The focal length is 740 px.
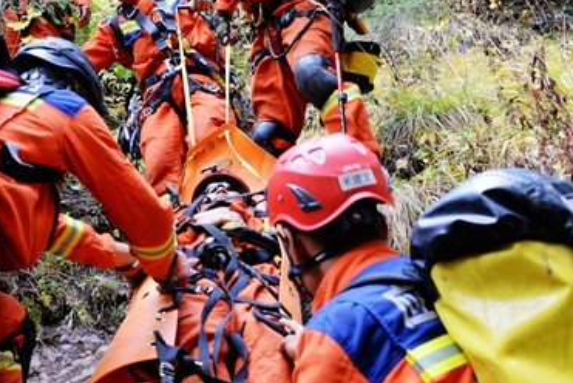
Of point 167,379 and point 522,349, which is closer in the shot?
point 522,349

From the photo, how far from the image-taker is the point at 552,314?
1.73m

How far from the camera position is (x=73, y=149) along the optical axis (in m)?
3.09

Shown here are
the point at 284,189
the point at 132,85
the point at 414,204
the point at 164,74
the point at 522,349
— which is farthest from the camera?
the point at 132,85

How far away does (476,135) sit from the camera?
5.33 meters

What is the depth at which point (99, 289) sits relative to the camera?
5223 millimetres

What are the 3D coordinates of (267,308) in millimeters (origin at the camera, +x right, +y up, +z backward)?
(-98, -562, -3629)

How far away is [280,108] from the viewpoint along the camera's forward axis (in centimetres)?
563

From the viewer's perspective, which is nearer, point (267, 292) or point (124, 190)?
point (124, 190)

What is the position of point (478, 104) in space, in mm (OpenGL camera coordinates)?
(1466, 688, -6007)

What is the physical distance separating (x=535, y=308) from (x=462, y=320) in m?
0.18

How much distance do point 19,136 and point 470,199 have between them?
6.17 feet

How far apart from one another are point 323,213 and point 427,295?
0.49 metres

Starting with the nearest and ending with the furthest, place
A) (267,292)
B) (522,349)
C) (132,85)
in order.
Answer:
1. (522,349)
2. (267,292)
3. (132,85)

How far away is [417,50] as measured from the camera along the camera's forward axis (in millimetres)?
8047

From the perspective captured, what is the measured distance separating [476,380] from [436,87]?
4.94m

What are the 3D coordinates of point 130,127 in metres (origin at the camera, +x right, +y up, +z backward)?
(-1.39, 0.57, -6.45)

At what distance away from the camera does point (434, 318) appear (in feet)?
6.55

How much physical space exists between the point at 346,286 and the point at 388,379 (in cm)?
43

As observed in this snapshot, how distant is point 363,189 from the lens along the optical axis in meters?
2.46

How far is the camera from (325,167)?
2.45 metres

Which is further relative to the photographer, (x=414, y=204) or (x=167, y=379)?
(x=414, y=204)

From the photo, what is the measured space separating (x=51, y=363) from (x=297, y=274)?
8.90ft
